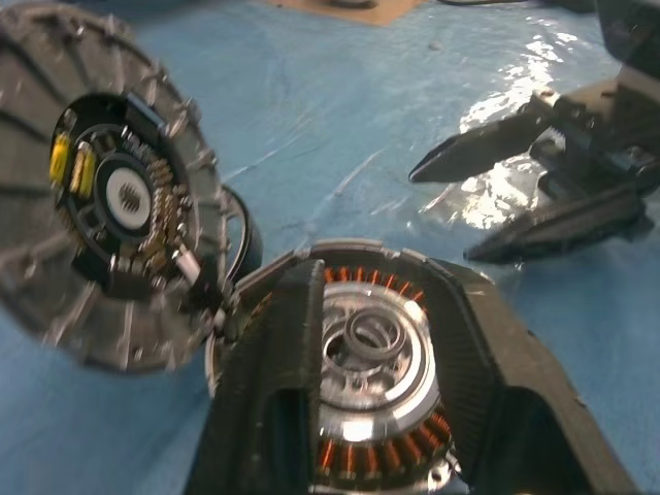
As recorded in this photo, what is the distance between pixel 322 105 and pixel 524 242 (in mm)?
210

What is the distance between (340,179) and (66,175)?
177mm

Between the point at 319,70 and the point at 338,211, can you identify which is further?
the point at 319,70

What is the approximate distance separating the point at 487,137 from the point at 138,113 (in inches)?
7.02

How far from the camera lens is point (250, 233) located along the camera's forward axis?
0.525 feet

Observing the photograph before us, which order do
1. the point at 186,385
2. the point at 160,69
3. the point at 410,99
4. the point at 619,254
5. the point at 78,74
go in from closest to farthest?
the point at 78,74
the point at 160,69
the point at 186,385
the point at 619,254
the point at 410,99

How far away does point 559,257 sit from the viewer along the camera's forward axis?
19.5 centimetres

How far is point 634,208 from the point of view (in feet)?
0.564

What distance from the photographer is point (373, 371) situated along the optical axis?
129 millimetres

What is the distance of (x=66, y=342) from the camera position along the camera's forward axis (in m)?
0.080

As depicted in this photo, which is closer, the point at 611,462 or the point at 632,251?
the point at 611,462

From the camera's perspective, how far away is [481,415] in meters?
0.063

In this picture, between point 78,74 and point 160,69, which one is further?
point 160,69

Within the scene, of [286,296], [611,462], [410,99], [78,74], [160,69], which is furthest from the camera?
[410,99]

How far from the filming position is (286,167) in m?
0.258

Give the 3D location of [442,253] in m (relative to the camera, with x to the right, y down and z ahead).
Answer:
(0.059, 0.002, 0.212)

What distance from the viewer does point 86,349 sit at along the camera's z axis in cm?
8.4

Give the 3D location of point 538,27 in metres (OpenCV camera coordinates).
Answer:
(0.257, -0.274, 0.493)

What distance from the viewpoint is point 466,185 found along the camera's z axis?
10.28 inches

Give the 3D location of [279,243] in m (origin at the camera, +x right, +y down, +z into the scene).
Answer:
(-0.025, -0.003, 0.207)

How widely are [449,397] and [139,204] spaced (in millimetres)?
95

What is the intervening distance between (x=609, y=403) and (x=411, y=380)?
8.0cm

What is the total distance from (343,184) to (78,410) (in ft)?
0.578
